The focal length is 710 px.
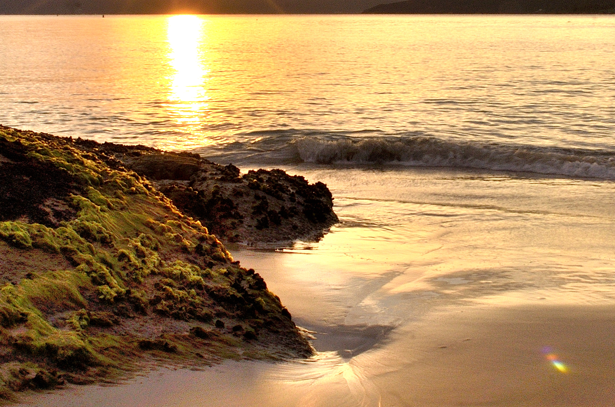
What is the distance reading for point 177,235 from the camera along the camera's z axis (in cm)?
625

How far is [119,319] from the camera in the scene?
16.2 feet

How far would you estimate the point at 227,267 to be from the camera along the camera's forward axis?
6.09m

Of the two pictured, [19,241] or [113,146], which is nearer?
[19,241]

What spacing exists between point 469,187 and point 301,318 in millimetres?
8115

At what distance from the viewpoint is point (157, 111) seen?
86.2 ft

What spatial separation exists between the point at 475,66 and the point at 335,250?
37120mm

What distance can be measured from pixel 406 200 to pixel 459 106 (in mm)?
13244

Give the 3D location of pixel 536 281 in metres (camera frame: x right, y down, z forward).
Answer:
(2.51, 0.84, 7.72)

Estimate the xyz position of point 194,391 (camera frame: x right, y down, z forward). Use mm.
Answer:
(-669, 1126, 4520)

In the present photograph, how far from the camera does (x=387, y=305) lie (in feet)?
23.4

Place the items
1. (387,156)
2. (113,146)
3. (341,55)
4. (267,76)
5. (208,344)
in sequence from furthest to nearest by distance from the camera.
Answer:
1. (341,55)
2. (267,76)
3. (387,156)
4. (113,146)
5. (208,344)

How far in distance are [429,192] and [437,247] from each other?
426 centimetres

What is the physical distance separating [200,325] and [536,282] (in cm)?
404

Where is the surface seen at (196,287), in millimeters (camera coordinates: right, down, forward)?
(-834, 629, 5649)

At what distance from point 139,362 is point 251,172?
639cm

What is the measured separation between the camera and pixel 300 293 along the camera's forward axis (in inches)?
291

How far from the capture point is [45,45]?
73.5 meters

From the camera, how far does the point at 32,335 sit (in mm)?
4460

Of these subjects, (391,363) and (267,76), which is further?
(267,76)

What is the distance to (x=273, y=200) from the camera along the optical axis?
10.2 metres

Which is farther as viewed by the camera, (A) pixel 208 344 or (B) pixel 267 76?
(B) pixel 267 76

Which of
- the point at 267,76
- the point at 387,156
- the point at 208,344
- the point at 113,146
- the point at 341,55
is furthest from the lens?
the point at 341,55
